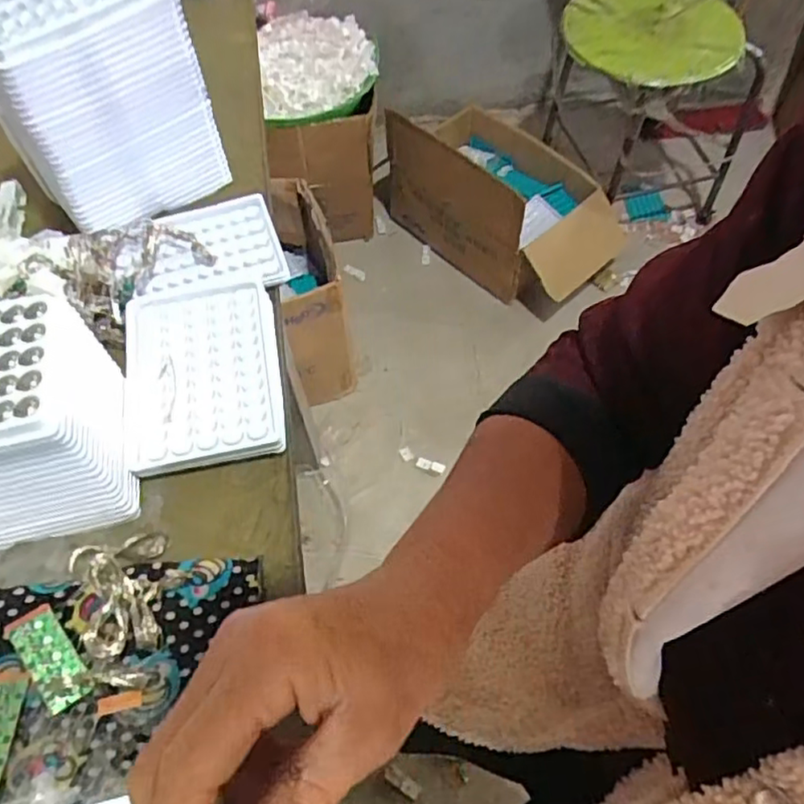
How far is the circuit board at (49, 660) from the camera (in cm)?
33.0
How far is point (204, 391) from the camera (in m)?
0.414
